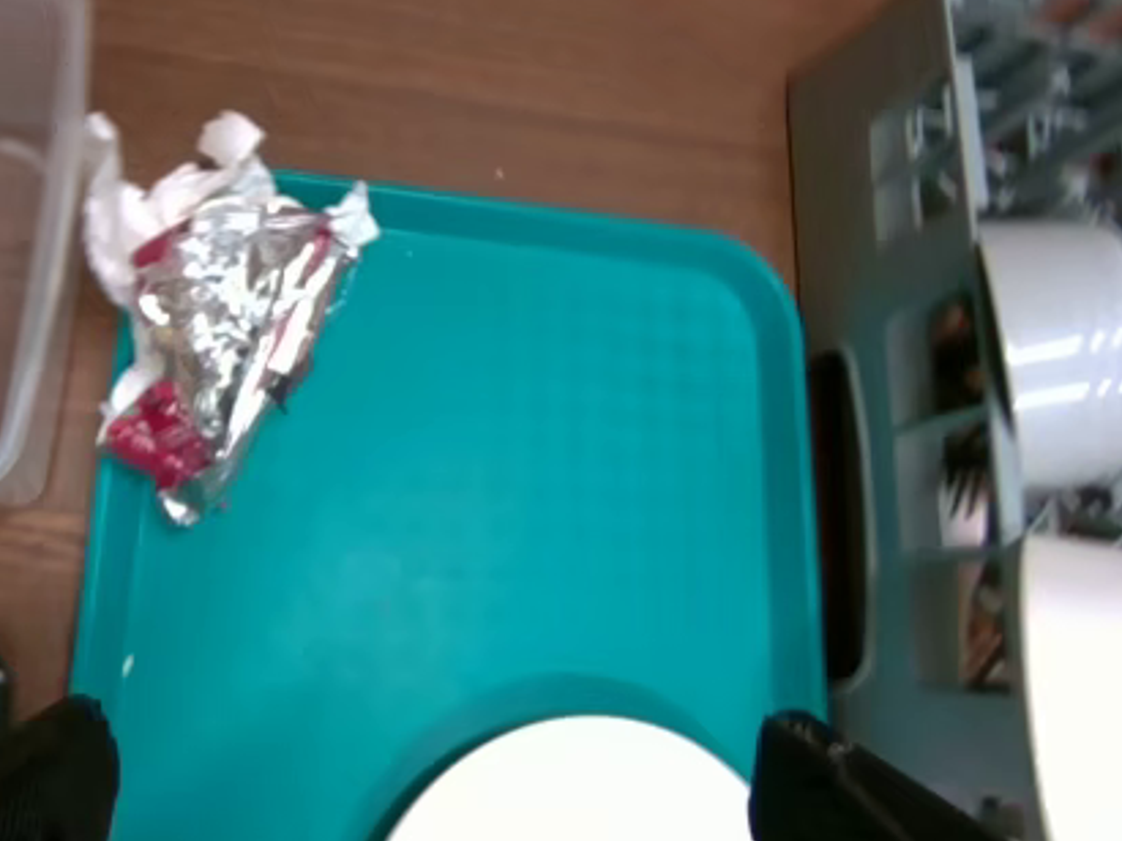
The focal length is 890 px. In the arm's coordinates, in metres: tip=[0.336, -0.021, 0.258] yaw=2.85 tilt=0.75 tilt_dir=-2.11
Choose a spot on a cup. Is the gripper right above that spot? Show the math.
Cup: at (1068, 285)
Going straight down, the gripper lands at: (276, 685)
Gap right in the image ≈ 0.264 m
Gap up in the image ≈ 0.143 m
Image right, in the arm's axes = (cos(yaw), sin(yaw)) = (cos(2.85), sin(2.85)) = (-0.958, 0.287)
Image up, in the arm's axes = (-sin(yaw), cos(yaw)) = (-0.287, -0.958)
Move = gap right × image right + gap up × image up = 0.264 × (-0.958, 0.287) + 0.143 × (-0.287, -0.958) = (-0.294, -0.061) m
Goal = tip + move = (0.336, -0.021) + (-0.294, -0.061) = (0.042, -0.082) m
Length of the move = √((-0.294)² + (-0.061)²) = 0.300 m
Lined up (within 0.02 m)? 0.300 ≥ 0.02, so no
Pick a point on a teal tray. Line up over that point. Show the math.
Teal tray: at (503, 550)
Going straight down, the gripper lands at: (276, 685)
Gap right in the image ≈ 0.092 m
Gap up in the image ≈ 0.057 m
Image right, in the arm's axes = (cos(yaw), sin(yaw)) = (cos(2.85), sin(2.85)) = (-0.958, 0.287)
Image up, in the arm's axes = (-sin(yaw), cos(yaw)) = (-0.287, -0.958)
Move = gap right × image right + gap up × image up = 0.092 × (-0.958, 0.287) + 0.057 × (-0.287, -0.958) = (-0.104, -0.028) m
Goal = tip + move = (0.336, -0.021) + (-0.104, -0.028) = (0.232, -0.049) m
Length of the move = √((-0.104)² + (-0.028)²) = 0.108 m
Lined up already (within 0.02 m)? 0.108 ≥ 0.02, so no
